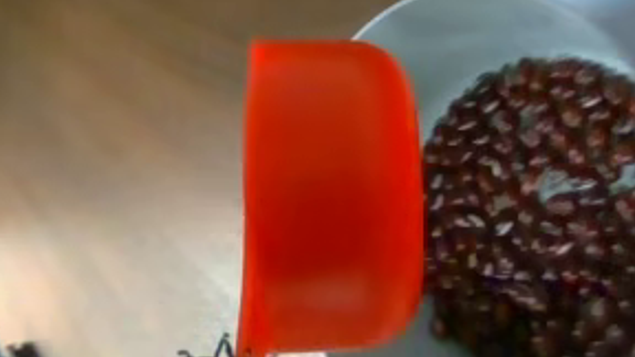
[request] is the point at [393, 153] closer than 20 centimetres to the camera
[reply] yes
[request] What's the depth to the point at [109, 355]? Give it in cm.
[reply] around 52.7 centimetres
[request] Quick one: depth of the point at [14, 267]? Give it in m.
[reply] around 0.694 metres
